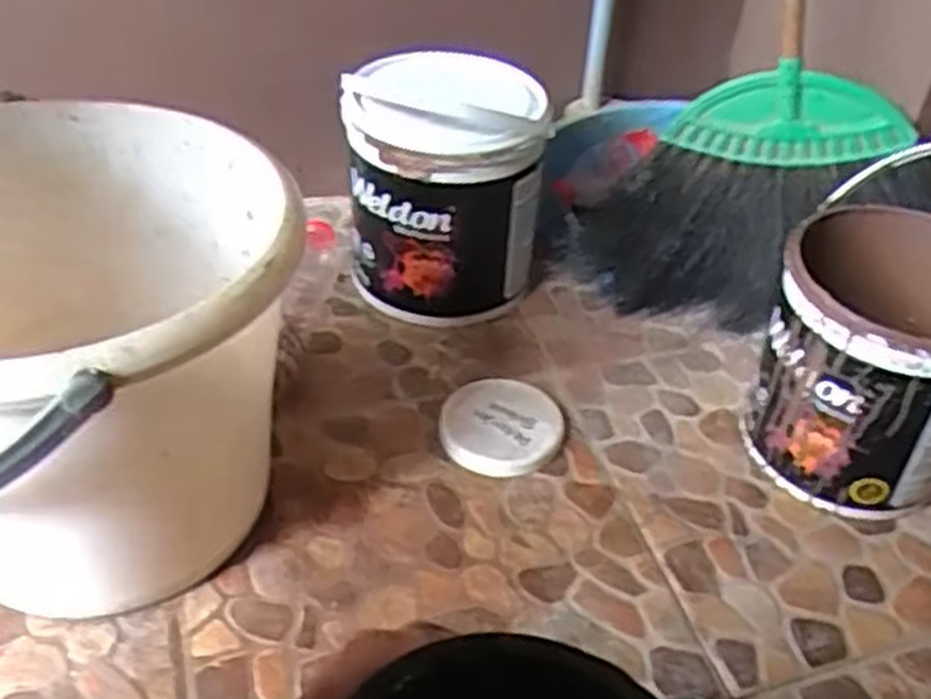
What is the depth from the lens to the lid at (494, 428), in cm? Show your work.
Edges: (438, 428), (566, 428)
True size parallel to the image plane ≈ 10.7 cm
Apparent size = 566 - 438 = 128 px
Focal length ≈ 950 px
Depth = focal length * true size / apparent size = 950 * 10.7 / 128 = 79.4 cm
